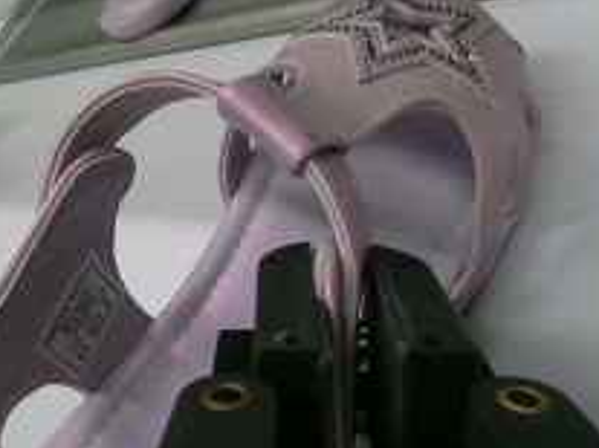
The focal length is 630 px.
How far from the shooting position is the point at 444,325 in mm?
76

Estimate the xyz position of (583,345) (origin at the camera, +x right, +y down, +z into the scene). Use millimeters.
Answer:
(62, 27, 139)

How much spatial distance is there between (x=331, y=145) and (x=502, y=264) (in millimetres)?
83

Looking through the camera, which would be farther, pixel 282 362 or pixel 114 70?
pixel 114 70

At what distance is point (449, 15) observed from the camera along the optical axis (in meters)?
0.14

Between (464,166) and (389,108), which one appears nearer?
(389,108)

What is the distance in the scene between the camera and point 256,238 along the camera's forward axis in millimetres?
147

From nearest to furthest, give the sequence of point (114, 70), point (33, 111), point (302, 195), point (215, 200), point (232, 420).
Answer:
point (232, 420) < point (302, 195) < point (215, 200) < point (114, 70) < point (33, 111)

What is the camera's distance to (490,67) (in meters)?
0.14

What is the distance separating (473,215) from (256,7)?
190 millimetres

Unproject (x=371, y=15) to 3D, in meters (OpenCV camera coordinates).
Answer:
(0.016, -0.045, 0.139)

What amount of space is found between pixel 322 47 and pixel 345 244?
5.4 centimetres

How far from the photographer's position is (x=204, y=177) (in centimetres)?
24.7

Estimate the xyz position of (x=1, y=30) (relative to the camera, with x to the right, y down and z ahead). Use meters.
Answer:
(-0.231, -0.150, 0.482)

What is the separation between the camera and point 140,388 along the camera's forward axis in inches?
4.96

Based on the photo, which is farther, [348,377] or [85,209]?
[85,209]

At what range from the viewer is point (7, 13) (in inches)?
19.37

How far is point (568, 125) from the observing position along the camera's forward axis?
0.575ft

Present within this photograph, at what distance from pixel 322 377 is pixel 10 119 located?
37.7cm

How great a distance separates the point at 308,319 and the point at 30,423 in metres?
0.17

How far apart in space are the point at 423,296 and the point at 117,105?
66 millimetres

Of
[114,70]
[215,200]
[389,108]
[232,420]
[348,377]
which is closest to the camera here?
[232,420]

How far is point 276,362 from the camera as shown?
0.07 m
